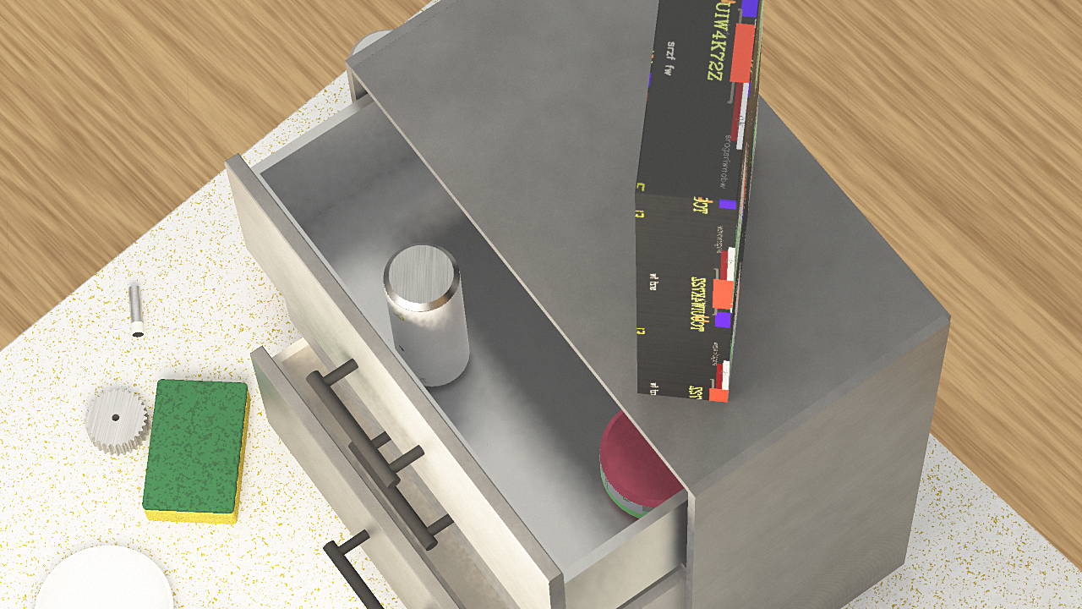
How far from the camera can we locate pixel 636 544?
2.156 metres

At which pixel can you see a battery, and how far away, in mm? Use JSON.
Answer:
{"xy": [136, 311], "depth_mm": 2677}

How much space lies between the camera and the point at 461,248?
2.362 m

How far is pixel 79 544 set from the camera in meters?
2.599

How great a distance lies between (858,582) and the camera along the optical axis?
2.526 meters

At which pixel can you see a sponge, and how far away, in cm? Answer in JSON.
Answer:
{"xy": [196, 452], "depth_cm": 259.8}

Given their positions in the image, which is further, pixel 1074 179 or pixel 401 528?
pixel 1074 179

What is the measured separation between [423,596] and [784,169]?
1.539 feet

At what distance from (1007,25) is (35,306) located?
1109mm

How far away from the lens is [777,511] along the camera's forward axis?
7.377ft

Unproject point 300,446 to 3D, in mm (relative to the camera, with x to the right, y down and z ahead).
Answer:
(-192, 113, 2553)

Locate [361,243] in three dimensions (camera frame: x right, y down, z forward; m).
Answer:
(-0.133, -0.045, 2.366)

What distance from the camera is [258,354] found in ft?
8.223

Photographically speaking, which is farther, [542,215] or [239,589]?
[239,589]

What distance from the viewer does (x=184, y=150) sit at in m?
3.506

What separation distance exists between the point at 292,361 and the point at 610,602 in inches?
17.23

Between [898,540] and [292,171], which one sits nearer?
[292,171]

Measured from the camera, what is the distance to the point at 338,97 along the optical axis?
2.773m

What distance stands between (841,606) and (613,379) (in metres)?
0.479
